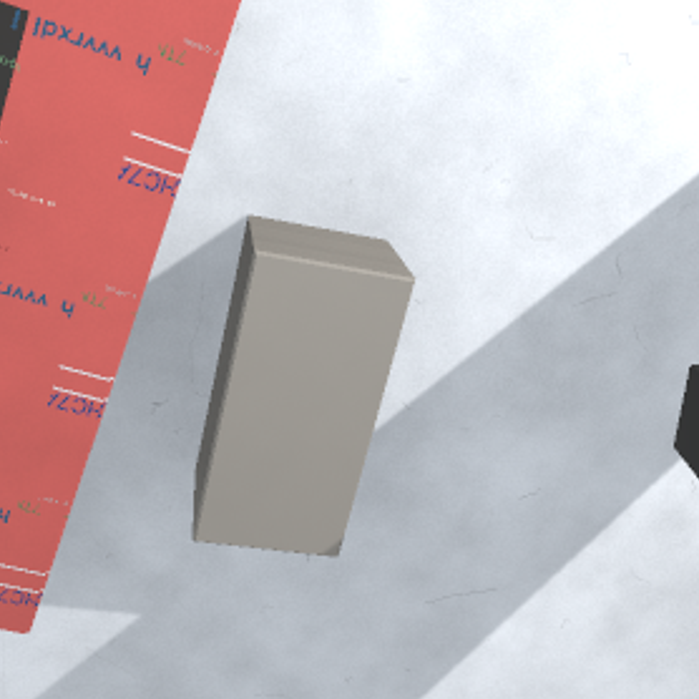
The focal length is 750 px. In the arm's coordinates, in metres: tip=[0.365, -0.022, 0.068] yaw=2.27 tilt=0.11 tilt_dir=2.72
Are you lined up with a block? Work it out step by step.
Block: pixel (297, 385)
Going straight down, the gripper lands at: (242, 189)
Gap right in the image ≈ 0.012 m
Gap up in the image ≈ -0.044 m
Image right, in the arm's axes = (cos(yaw), sin(yaw)) = (cos(2.27), sin(2.27)) = (-0.644, 0.765)
Image up, in the arm's axes = (-sin(yaw), cos(yaw)) = (-0.765, -0.644)
Move = gap right × image right + gap up × image up = 0.012 × (-0.644, 0.765) + (-0.044) × (-0.765, -0.644) = (0.026, 0.038) m
New position = tip + move = (0.365, -0.022) + (0.026, 0.038) = (0.391, 0.016) m
Distance to move = √(0.026² + 0.038²) = 0.046 m
Lined up (within 0.02 m)? 0.046 ≥ 0.02, so no
